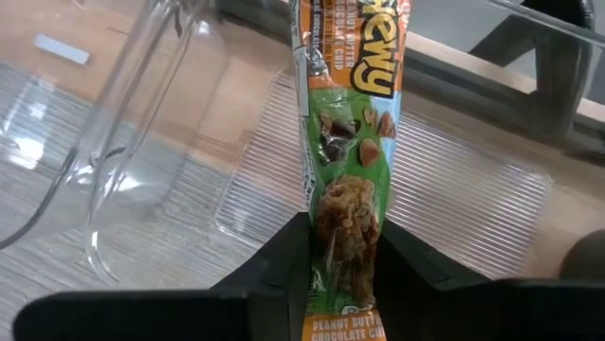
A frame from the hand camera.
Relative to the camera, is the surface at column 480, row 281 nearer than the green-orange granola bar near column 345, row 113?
yes

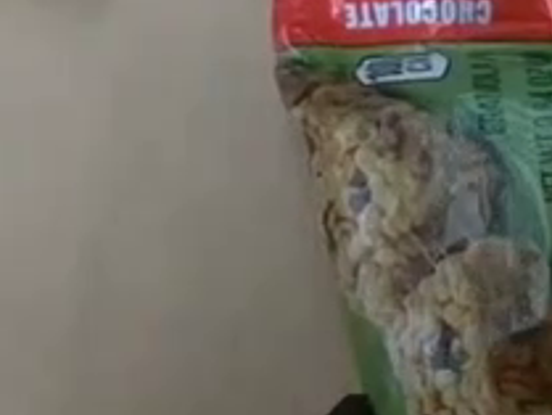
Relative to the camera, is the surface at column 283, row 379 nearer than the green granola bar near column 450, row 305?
no

